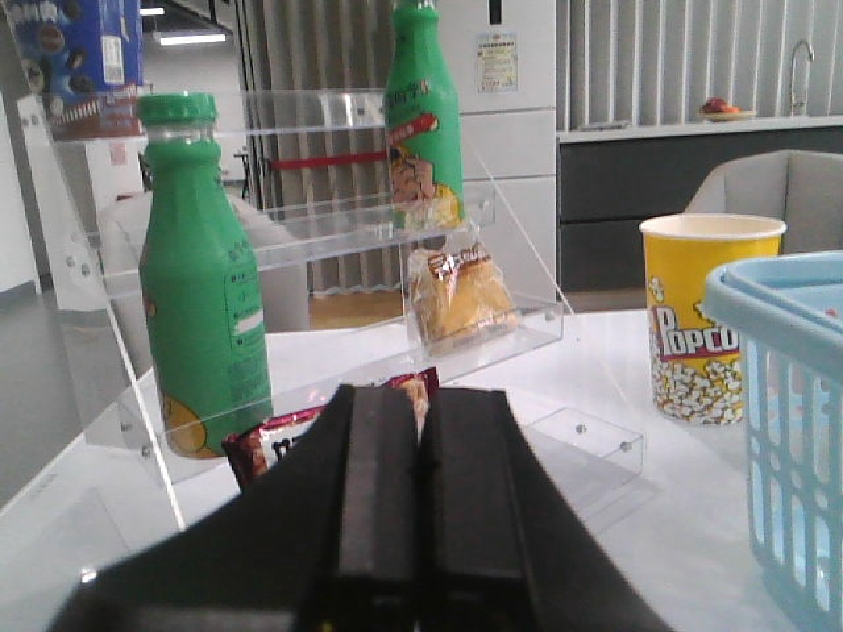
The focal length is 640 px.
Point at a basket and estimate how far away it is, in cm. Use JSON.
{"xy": [780, 302], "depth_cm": 31.7}
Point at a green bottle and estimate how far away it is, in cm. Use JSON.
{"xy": [200, 283], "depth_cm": 35.9}
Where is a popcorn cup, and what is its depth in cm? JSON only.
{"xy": [694, 358], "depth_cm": 58.0}
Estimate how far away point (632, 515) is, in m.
0.469
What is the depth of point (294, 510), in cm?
7.8
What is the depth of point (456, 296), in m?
0.495
